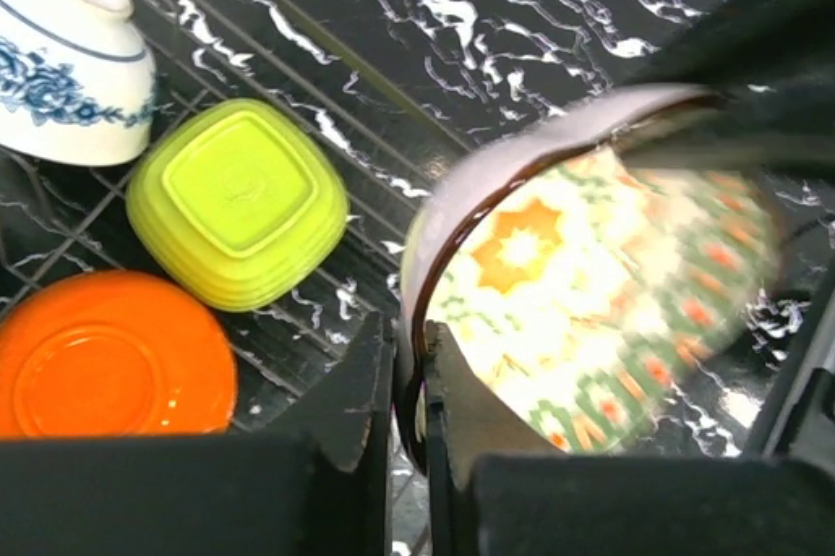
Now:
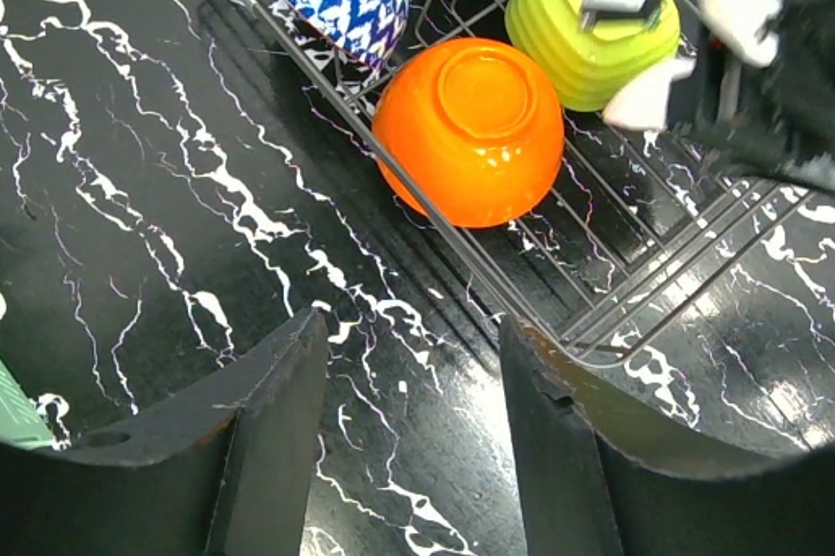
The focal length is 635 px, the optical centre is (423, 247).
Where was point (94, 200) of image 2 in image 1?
out of view
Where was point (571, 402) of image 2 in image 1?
on the gripper
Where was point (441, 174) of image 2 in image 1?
hidden
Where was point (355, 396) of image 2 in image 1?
out of view
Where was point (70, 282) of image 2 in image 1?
out of view
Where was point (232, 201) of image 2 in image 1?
out of view
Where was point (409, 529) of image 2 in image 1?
out of view
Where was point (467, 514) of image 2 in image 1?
out of view
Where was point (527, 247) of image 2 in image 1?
hidden
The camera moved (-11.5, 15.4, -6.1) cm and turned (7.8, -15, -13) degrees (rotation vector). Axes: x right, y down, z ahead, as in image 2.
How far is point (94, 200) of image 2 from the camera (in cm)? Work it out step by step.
In image 1: out of view, so can't triangulate
Depth by eye ≈ 38.2 cm
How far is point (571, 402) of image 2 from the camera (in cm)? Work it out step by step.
In image 1: it moves with the camera, so can't triangulate
Depth by eye ≈ 9.3 cm
